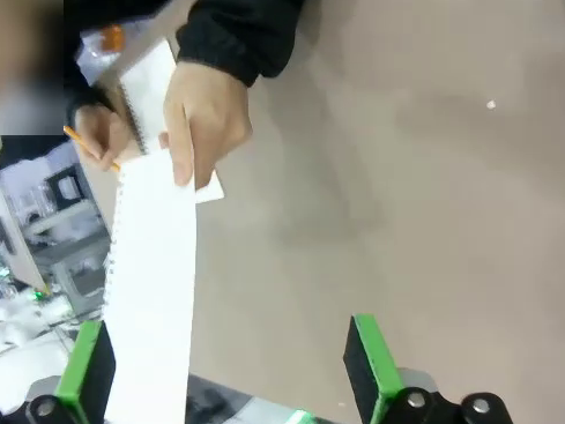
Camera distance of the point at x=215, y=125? The range from the camera to the point at x=215, y=125 is 30.3 cm.
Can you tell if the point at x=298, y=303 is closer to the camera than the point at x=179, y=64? no
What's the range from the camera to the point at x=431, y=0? In this image, the depth of the point at x=431, y=0 is roughly 26.6 cm.
